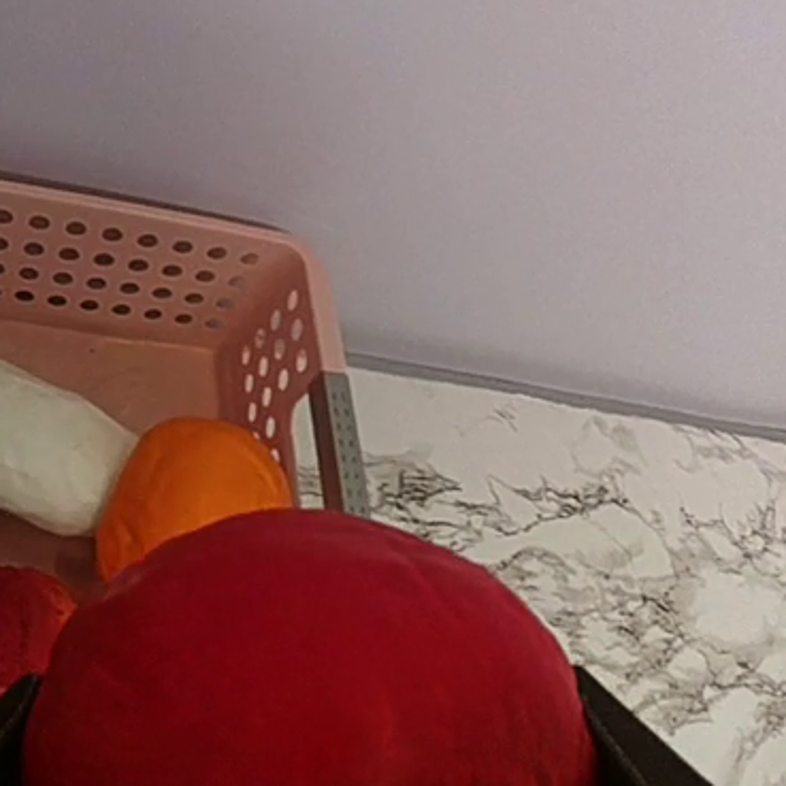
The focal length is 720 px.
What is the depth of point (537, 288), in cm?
37.9
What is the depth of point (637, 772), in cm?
6.2
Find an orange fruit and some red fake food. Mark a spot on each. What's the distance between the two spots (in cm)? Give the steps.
Orange fruit: at (192, 473), depth ≈ 23.0 cm
Red fake food: at (297, 672), depth ≈ 6.3 cm
Offset across the image ≈ 3.6 cm
Depth offset = 23.0 - 6.3 = 16.7 cm
Distance = sqrt(offset across the image^2 + depth offset^2) = sqrt(3.6^2 + 16.7^2) = 17.1 cm
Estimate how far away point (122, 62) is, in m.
0.243
